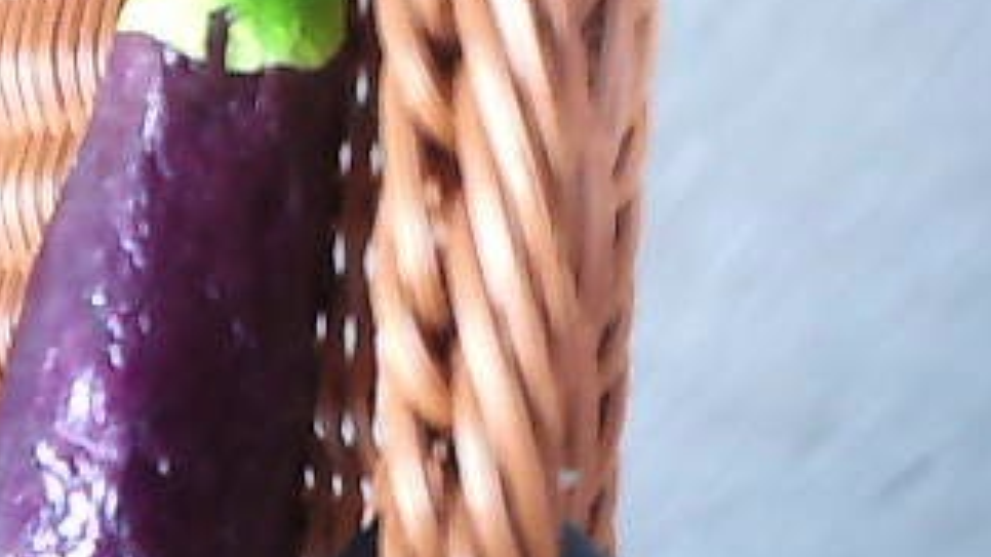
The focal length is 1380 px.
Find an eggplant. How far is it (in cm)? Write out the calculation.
Position in the image: (149, 426)
Edge pixels: (29, 287), (314, 318)
Apparent size = √((314 - 29)² + (318 - 287)²) = 287 px
True size ≈ 3.4 cm
Distance = focal length · true size / apparent size = 1380 · 3.4 / 287 = 16.3 cm
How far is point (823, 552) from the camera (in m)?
0.341
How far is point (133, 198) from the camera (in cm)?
16.1
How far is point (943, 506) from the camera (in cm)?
33.1
